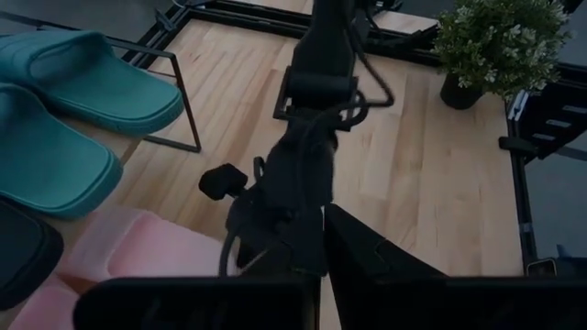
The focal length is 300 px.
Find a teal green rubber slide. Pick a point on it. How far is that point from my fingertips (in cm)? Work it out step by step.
Where the fingertips would meet: at (323, 219), depth ≈ 11.0 cm
Teal green rubber slide: at (61, 170), depth ≈ 27.3 cm
Ahead = object depth − fingertip depth = 27.3 − 11.0 = 16.3 cm
Right of the fingertips ≈ -22.8 cm
Down from the fingertips ≈ -1.7 cm
Total distance = √(ahead² + right² + down²) = √(16.3² + (-22.8)² + (-1.7)²) = 28.1 cm
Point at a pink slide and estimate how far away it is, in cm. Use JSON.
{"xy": [133, 244], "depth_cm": 41.9}
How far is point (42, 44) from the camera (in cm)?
30.9
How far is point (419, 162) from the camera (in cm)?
51.2
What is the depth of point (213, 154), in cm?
50.6
